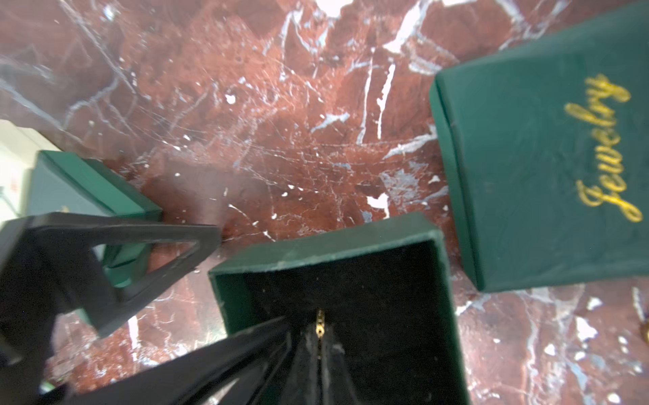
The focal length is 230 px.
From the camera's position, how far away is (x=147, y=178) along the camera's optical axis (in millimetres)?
172

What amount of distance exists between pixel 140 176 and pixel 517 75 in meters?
0.227

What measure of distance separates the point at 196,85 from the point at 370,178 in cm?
12.6

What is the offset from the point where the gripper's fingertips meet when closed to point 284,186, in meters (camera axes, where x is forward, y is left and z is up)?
(0.041, 0.020, 0.060)

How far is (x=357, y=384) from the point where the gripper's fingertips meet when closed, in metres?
0.039

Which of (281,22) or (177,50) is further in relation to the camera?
(177,50)

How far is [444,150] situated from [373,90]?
0.044m

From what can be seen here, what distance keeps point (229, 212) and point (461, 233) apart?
0.132 metres

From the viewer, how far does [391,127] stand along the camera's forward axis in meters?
0.114

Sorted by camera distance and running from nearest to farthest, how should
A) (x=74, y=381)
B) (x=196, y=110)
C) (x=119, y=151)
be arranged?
(x=196, y=110) → (x=119, y=151) → (x=74, y=381)

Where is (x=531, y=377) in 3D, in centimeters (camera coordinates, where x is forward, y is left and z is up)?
(10.6, -10.0, -7.6)

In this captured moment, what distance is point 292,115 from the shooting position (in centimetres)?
13.0

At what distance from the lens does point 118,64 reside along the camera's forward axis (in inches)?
6.69

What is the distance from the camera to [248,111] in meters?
0.139

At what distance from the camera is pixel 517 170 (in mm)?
83

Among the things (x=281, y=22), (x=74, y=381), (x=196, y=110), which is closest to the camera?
(x=281, y=22)

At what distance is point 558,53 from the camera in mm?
76

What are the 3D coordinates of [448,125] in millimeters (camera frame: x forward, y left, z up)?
(91, -52, 29)

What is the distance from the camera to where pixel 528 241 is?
8.4cm

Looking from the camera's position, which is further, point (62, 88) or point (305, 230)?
point (62, 88)

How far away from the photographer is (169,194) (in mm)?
167

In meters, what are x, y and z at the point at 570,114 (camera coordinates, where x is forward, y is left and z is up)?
(0.076, -0.085, 0.028)

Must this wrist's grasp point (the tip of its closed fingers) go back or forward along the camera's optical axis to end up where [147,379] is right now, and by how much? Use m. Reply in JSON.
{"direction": "back", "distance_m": 0.036}

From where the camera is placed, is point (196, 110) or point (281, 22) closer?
point (281, 22)

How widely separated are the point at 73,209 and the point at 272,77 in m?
0.146

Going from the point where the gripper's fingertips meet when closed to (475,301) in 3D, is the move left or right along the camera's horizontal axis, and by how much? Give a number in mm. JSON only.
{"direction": "right", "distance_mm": 76}
